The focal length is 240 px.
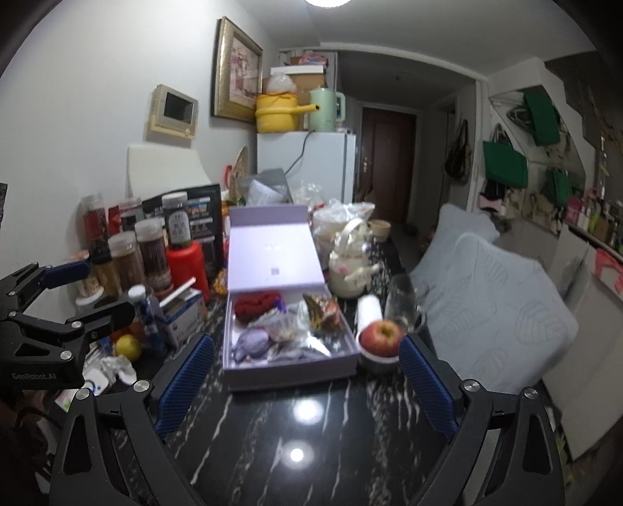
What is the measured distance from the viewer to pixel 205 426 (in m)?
0.28

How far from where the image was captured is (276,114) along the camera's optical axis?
100.2 centimetres

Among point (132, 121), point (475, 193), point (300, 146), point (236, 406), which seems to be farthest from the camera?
point (475, 193)

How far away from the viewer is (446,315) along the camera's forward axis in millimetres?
554

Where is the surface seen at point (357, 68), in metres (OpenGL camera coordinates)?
(0.515, 2.011, -1.793)

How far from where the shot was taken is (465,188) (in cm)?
175.6

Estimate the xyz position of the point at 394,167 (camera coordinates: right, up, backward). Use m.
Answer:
(1.460, 1.640, -3.578)

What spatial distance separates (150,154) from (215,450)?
0.73 meters

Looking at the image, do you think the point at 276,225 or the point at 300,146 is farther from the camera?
the point at 300,146

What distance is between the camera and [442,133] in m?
2.51

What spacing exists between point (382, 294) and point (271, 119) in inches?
38.16

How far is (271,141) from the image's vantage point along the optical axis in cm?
110.5

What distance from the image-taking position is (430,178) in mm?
2998

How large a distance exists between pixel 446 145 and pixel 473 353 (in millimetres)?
3084

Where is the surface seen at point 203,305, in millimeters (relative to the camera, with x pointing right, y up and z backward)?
(-230, -88, -494)

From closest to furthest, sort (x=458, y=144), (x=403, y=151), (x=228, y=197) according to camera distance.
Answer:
(x=228, y=197), (x=458, y=144), (x=403, y=151)

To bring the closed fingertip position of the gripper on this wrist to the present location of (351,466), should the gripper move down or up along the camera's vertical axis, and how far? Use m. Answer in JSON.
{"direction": "down", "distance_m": 0.234}

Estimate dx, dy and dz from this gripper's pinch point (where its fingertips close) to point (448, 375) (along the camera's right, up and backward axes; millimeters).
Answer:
(54, -6, 54)

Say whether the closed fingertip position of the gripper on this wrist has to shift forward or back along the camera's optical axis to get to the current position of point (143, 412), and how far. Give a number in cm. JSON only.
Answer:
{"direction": "back", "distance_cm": 7.5}

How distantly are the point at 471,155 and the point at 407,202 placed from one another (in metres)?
2.22

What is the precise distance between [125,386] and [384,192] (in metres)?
4.13

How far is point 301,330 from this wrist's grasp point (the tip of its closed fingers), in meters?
0.29

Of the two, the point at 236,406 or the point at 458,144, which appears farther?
the point at 458,144

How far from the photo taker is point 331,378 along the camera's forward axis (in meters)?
0.38

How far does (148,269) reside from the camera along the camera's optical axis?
404 millimetres

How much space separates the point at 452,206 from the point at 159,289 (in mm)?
1132

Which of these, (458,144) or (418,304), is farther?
(458,144)
